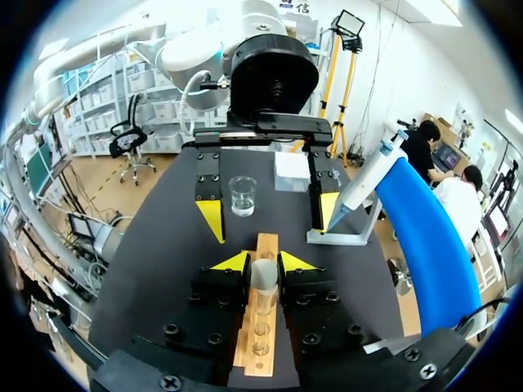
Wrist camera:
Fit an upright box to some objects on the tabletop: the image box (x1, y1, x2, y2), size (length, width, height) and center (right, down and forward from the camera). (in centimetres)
glass beaker: [229, 176, 257, 217], [6.1, 5.9, 8.0], [-4.7, 0.5, 42.9] cm

